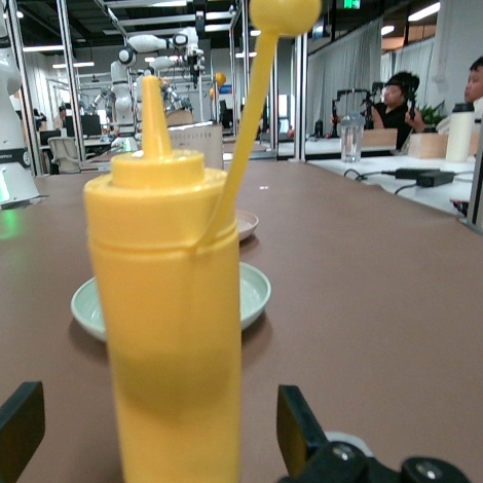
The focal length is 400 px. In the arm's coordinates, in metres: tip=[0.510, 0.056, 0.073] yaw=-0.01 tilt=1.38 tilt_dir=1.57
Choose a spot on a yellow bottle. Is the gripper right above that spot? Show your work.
Yellow bottle: at (169, 292)
Where the gripper would land: (164, 393)
Gap right in the picture ≈ 0.006 m
Gap up in the picture ≈ -0.004 m
Picture right, in the arm's axes = (cos(yaw), sin(yaw)) = (cos(-0.01), sin(-0.01)) = (1.000, -0.010)
Picture up, in the arm's axes = (-sin(yaw), cos(yaw)) = (0.010, 1.000)
Move = gap right × picture right + gap up × picture up = 0.006 × (1.000, -0.010) + (-0.004) × (0.010, 1.000) = (0.006, -0.004) m
Target = tip + move = (0.510, 0.056) + (0.006, -0.004) = (0.516, 0.052) m
Length of the move = √(0.006² + (-0.004)²) = 0.007 m
Lined up (within 0.02 m)? 0.007 < 0.02, so yes
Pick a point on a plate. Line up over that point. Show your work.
Plate: at (255, 285)
Where the gripper would land: (164, 393)
Gap right in the picture ≈ 0.079 m
Gap up in the picture ≈ 0.254 m
Picture right, in the arm's axes = (cos(yaw), sin(yaw)) = (cos(-0.01), sin(-0.01)) = (1.000, -0.010)
Picture up, in the arm's axes = (-sin(yaw), cos(yaw)) = (0.010, 1.000)
Move = gap right × picture right + gap up × picture up = 0.079 × (1.000, -0.010) + 0.254 × (0.010, 1.000) = (0.082, 0.253) m
Target = tip + move = (0.510, 0.056) + (0.082, 0.253) = (0.592, 0.309) m
Length of the move = √(0.082² + 0.253²) = 0.266 m
Already lined up (within 0.02 m)? 0.266 ≥ 0.02, so no
